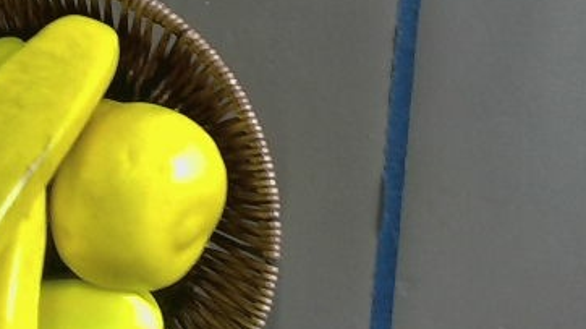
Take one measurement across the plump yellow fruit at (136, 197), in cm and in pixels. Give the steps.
Real size ≈ 7.6 cm
Endpoints: (94, 282), (179, 113)
Apparent size = sqrt((179 - 94)^2 + (282 - 113)^2) = 189 px
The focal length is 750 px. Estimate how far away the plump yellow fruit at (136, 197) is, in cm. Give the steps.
Depth = focal length * real size / apparent size = 750 * 7.6 / 189 = 30.2 cm
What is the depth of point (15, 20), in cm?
35.6
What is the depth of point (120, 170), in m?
0.293
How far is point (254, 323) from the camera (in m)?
0.320
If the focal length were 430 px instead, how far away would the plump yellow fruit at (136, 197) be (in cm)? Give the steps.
Depth = focal length * real size / apparent size = 430 * 7.6 / 189 = 17.3 cm
